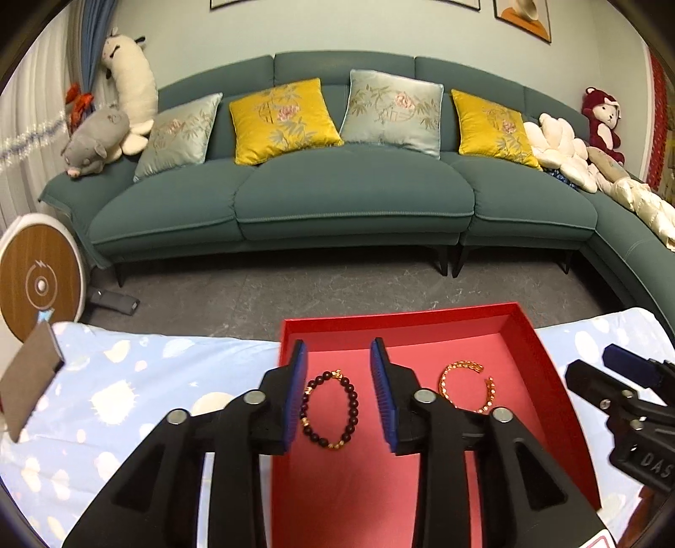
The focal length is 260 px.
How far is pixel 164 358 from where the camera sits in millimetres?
236

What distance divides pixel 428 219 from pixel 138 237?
0.930 meters

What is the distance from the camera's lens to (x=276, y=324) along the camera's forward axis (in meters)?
0.791

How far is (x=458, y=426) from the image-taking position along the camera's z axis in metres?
0.062

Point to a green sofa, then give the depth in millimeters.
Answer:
(346, 198), 670 millimeters

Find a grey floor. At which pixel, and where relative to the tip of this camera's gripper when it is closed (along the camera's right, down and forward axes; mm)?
(359,287), offset (70, -21, 780)

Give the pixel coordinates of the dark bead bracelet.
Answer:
[331,410]

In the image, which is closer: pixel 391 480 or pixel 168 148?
pixel 391 480

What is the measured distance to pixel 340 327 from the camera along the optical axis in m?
0.231

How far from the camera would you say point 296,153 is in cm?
86.5

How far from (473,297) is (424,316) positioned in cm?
74.2

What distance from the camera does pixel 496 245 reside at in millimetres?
796

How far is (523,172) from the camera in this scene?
0.768m

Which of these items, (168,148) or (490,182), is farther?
(168,148)

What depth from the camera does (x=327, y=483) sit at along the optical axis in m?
0.156

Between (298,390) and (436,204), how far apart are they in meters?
0.701

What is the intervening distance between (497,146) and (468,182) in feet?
1.284

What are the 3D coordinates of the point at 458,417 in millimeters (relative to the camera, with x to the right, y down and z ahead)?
(36, 41, 66)

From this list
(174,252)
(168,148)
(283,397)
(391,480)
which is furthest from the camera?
(168,148)

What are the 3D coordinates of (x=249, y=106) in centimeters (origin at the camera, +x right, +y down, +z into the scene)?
(-37.6, -74.5, 86.7)
